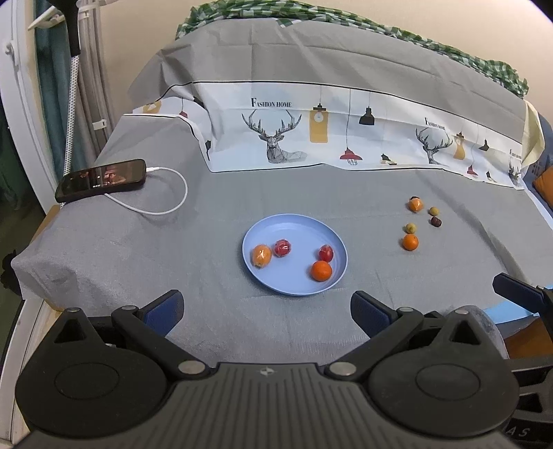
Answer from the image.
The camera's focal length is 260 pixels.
<question>Of the point at (394, 181) and the point at (158, 256), which has the smaller depth?</question>
<answer>point at (158, 256)</answer>
<question>Tell me how far into the scene the point at (448, 183) sits, measured from the camera. (in millimetres)</question>
<answer>717</answer>
<question>What's the range from the camera to the point at (378, 162)? (in millimetres)</question>
<answer>777</answer>
<question>Give the depth of the point at (201, 297) relative to the camera. (in millimetres)</question>
<answer>374</answer>
<question>Could you estimate how far the point at (89, 215) is from the camera? (in millimetres)</question>
<answer>305</answer>
<question>Please report the distance between the lens and the point at (416, 354). (in millimetres)</question>
<answer>57</answer>
<question>Let me check the distance from the point at (201, 297) to the point at (394, 181). (in millimetres)</question>
<answer>638</answer>
